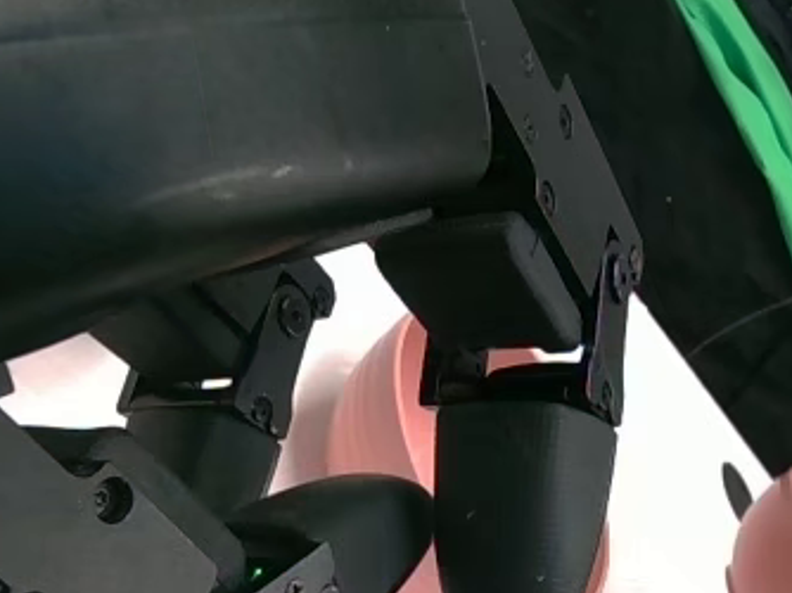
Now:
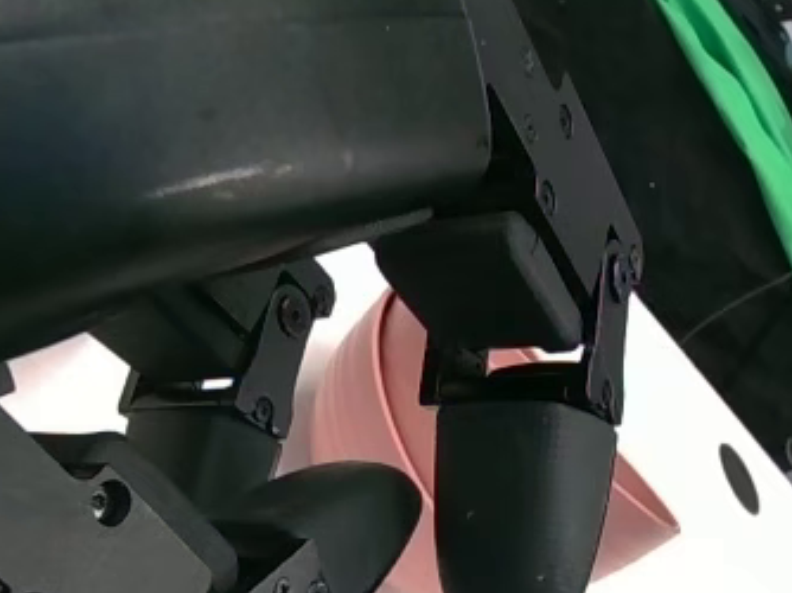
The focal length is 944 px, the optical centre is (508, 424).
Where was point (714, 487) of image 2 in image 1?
[716, 506]
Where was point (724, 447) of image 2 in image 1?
[726, 465]
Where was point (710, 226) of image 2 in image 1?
[724, 243]
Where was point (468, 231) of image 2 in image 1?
on the gripper
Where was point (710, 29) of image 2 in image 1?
[734, 47]
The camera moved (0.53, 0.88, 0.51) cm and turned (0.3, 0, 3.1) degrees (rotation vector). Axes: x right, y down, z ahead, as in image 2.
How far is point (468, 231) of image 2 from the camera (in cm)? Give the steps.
Match in image 1: it moves with the camera, so can't triangulate
Estimated depth ≈ 11.9 cm
